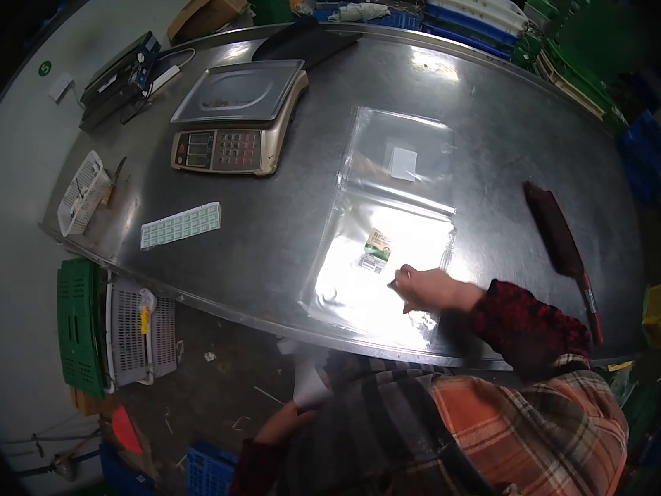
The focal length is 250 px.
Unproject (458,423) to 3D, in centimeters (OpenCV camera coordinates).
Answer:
(11.5, 15.8, 16.6)

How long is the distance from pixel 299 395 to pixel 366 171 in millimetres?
479

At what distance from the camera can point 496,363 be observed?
1.313 feet

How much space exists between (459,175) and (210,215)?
0.613 meters

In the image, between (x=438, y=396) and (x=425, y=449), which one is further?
(x=438, y=396)

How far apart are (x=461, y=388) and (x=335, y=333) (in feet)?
0.956

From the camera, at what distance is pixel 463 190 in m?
0.535

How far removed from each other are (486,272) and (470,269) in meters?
0.044

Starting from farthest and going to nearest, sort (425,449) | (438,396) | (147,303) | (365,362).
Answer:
1. (147,303)
2. (365,362)
3. (438,396)
4. (425,449)

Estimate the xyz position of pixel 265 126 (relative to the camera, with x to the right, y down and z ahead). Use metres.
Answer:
(-0.150, -0.280, 0.523)

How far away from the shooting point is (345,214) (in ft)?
1.770

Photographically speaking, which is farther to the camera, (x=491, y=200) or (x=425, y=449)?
(x=491, y=200)

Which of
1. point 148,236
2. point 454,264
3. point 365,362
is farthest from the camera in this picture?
point 148,236

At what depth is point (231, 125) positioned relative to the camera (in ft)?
1.745

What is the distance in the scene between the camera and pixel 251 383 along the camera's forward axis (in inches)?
44.74

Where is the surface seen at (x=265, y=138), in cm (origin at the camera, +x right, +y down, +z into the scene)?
(-14.9, -25.1, 53.2)

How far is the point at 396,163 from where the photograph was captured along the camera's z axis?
1.831ft

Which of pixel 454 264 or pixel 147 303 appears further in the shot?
pixel 147 303

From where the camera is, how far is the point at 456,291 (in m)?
0.373

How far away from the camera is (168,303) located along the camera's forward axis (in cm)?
123.6

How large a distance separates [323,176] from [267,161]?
133 mm

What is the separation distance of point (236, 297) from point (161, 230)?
0.963 feet

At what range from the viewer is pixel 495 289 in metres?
0.322
